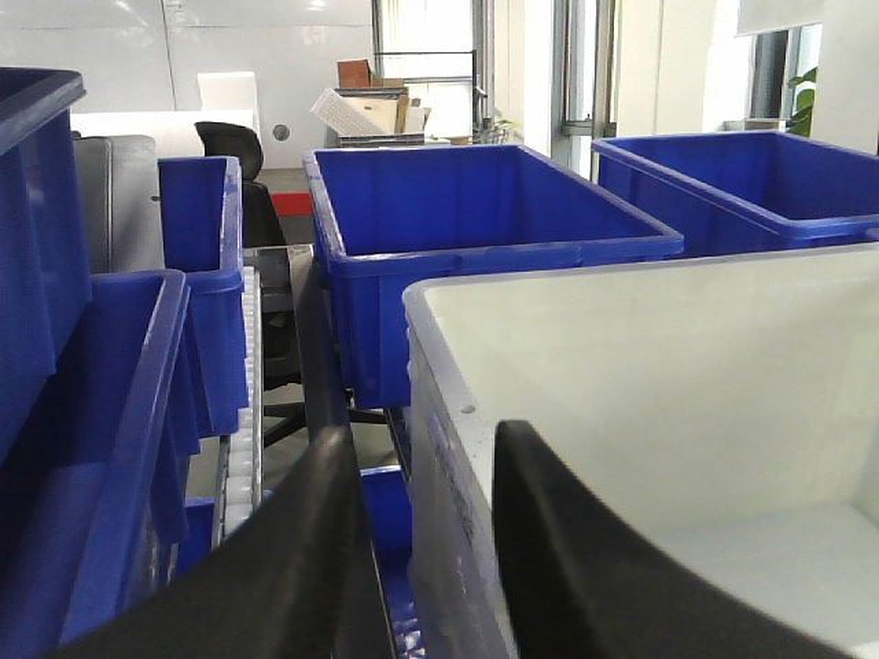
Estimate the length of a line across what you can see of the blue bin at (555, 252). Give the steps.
Actual span ≈ 34.1 cm
Opposite edges: (329, 282), (679, 236)
Apparent span = √((679 − 329)² + (282 − 236)²) = 353 px
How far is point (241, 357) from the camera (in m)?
0.636
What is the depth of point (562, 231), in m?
0.910
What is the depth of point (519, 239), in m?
1.047
